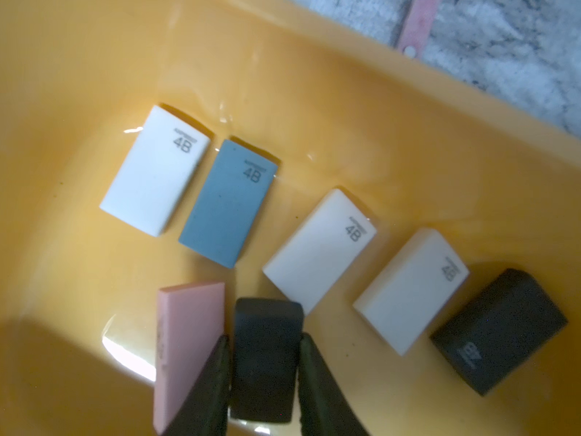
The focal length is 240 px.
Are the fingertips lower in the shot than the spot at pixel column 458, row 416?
no

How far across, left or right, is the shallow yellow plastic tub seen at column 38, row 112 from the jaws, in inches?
left: 3.0 in

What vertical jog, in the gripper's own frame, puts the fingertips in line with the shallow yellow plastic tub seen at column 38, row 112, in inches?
up: 3.1 in

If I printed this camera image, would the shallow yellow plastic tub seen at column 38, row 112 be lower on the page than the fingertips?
no

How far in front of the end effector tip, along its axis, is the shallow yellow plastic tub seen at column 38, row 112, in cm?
2.4 cm

